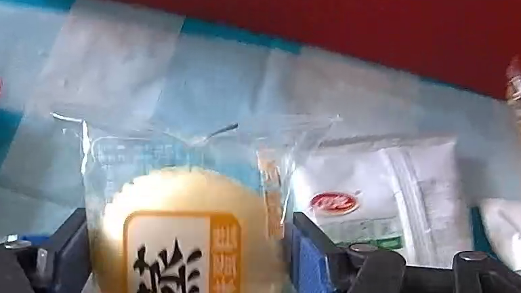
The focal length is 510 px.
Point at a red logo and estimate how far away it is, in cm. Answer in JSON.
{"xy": [327, 203], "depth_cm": 17.4}
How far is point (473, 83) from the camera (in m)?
0.203
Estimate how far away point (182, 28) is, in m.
0.232
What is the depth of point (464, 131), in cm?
19.9
